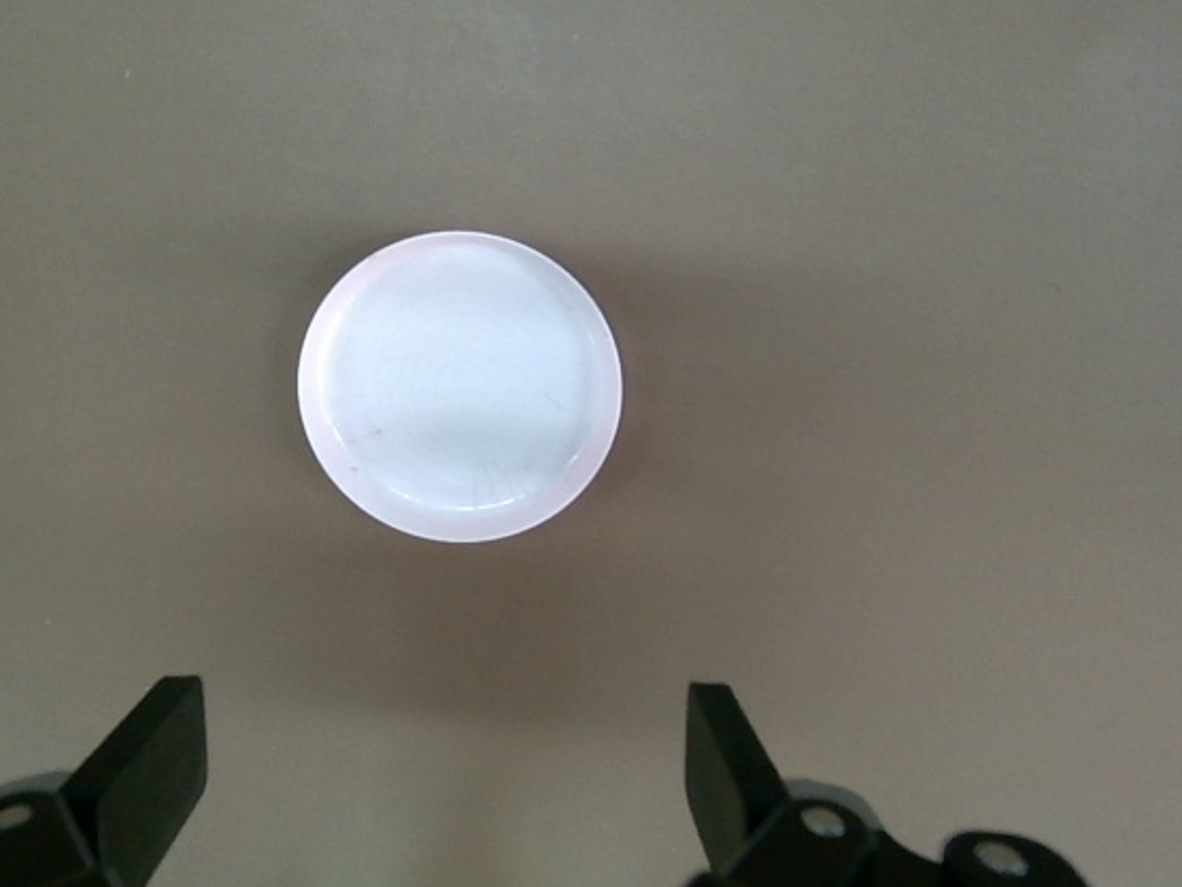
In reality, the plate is 18.3 cm wide.
